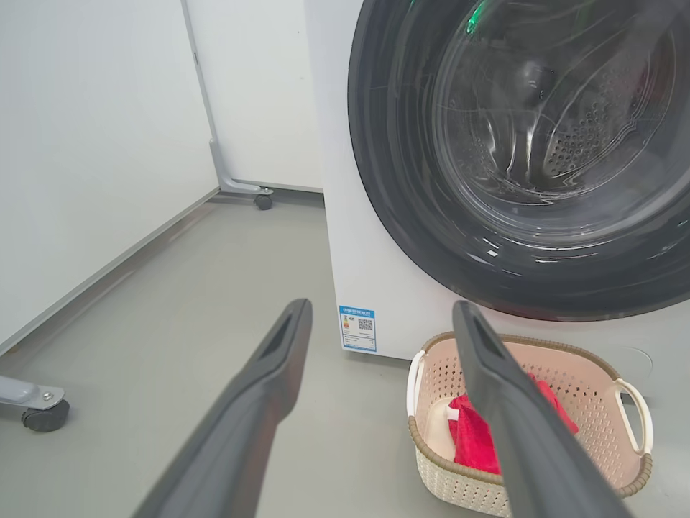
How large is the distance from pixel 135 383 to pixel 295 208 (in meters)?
0.715

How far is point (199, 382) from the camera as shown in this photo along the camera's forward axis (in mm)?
645

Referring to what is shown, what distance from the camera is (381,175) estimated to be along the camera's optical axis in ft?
1.353

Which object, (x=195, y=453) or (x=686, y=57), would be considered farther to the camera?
(x=686, y=57)

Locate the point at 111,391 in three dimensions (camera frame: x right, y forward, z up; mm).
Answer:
(-393, 641, -223)

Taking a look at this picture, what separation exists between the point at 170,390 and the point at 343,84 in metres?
0.563

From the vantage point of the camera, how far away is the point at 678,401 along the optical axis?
51.4 centimetres

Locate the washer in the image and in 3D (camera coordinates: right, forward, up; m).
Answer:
[353,252], at (0.013, 0.518, 0.008)

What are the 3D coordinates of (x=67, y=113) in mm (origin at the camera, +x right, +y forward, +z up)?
(-536, 723, 282)

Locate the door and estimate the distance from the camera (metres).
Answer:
(417,216), 0.426 metres

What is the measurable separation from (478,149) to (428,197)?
91 mm

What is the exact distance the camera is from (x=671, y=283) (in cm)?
32.8

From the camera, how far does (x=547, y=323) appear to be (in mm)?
476

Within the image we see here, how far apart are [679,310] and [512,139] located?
311 mm

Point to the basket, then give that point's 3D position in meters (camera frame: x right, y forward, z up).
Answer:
(597,403), at (0.336, 0.434, -0.194)

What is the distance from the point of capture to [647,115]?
333 millimetres

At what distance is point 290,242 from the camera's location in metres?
1.038

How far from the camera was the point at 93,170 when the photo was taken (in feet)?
2.623

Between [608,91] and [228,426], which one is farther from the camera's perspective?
[608,91]

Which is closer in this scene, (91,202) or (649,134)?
(649,134)

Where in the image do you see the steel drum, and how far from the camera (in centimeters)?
(590, 137), 37.1 centimeters

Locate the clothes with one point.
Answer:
[475,439]
